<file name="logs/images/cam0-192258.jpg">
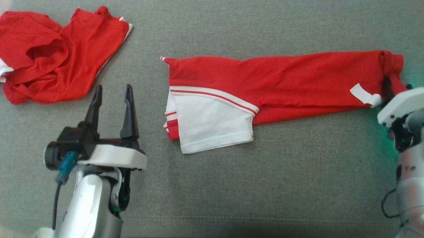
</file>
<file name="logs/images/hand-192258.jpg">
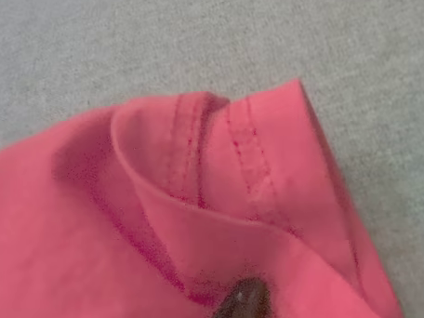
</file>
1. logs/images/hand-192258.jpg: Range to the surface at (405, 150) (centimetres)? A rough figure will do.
That's 11 centimetres.
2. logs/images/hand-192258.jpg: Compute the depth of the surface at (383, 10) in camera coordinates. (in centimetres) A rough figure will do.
The surface at (383, 10) sits about 15 centimetres away.
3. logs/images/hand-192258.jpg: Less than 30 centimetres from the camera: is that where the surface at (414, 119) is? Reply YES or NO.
YES
